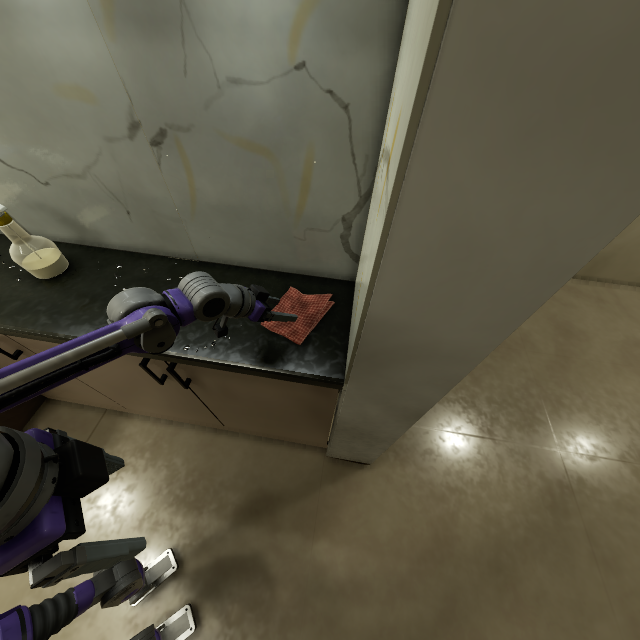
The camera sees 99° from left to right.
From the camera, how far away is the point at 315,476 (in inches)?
51.59

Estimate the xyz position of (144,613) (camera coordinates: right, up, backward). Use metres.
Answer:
(-0.663, -1.108, -1.027)

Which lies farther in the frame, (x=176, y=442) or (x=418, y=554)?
(x=176, y=442)

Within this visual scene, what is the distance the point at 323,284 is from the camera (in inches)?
32.64

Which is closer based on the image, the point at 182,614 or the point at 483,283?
the point at 483,283

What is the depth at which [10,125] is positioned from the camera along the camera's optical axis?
0.621 meters

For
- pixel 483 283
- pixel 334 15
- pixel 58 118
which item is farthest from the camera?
pixel 58 118

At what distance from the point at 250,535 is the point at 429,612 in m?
0.760

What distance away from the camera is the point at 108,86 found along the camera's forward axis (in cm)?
52.8

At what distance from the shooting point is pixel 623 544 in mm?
1190

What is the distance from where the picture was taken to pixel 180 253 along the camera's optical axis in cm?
86.3

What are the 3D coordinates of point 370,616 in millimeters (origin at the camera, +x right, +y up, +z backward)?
(193, -1133, -1039)

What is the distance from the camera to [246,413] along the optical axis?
1097 mm

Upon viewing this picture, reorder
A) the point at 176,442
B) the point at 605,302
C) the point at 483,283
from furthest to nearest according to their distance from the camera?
the point at 605,302
the point at 176,442
the point at 483,283

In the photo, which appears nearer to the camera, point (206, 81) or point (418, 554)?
point (206, 81)

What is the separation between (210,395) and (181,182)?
0.690m

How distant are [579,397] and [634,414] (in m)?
0.280

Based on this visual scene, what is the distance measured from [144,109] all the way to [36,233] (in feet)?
2.258

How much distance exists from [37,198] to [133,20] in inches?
24.30

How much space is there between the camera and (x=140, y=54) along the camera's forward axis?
48.1 cm

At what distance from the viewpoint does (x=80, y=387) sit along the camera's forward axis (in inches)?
46.71

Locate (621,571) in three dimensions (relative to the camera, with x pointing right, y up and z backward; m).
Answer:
(1.261, -1.052, -1.137)

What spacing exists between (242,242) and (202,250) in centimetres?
14.7
